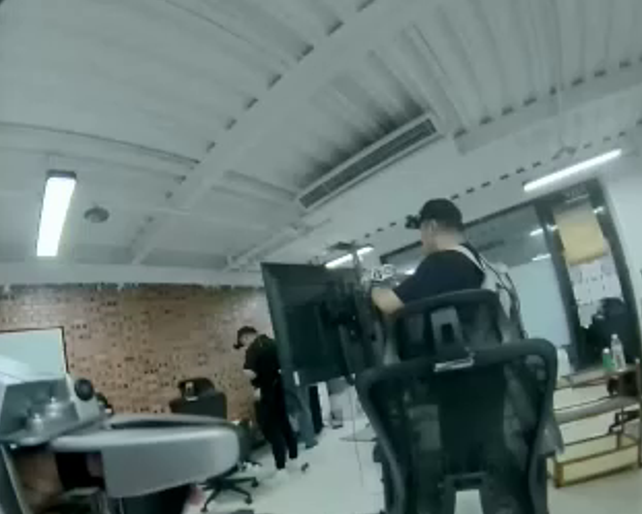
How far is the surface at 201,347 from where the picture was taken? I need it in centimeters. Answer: The distance between the lens and the surface at 201,347 is 367.7 cm.
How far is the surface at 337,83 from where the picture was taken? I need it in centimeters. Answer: The distance between the lens and the surface at 337,83 is 224.3 cm.
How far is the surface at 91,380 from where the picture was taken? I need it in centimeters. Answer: The distance between the lens and the surface at 91,380 is 249.1 cm.
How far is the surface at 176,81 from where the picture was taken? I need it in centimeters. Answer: The distance between the lens and the surface at 176,81 is 179.7 cm.
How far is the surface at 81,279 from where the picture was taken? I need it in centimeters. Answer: The distance between the lens and the surface at 81,279 is 285.7 cm.
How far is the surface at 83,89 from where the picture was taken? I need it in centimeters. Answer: The distance between the lens and the surface at 83,89 is 152.7 cm.
